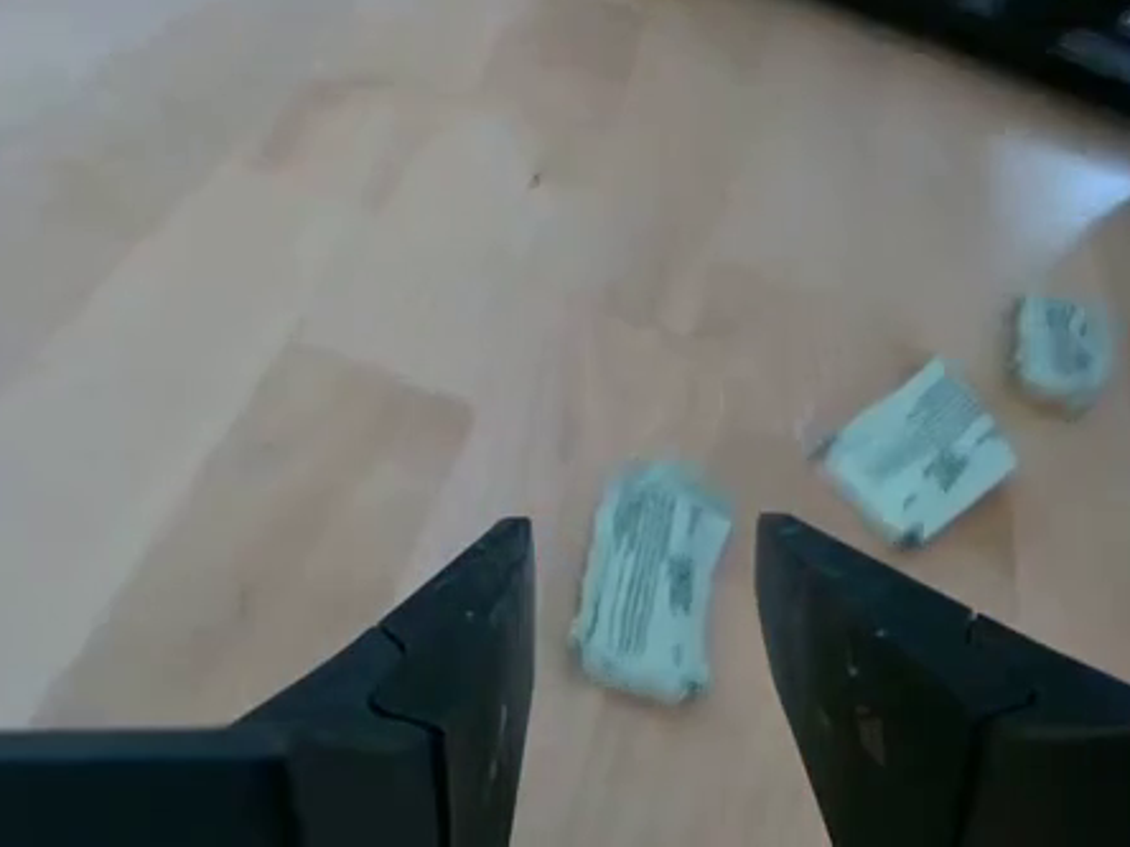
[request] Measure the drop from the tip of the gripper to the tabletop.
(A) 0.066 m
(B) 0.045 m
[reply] (A)
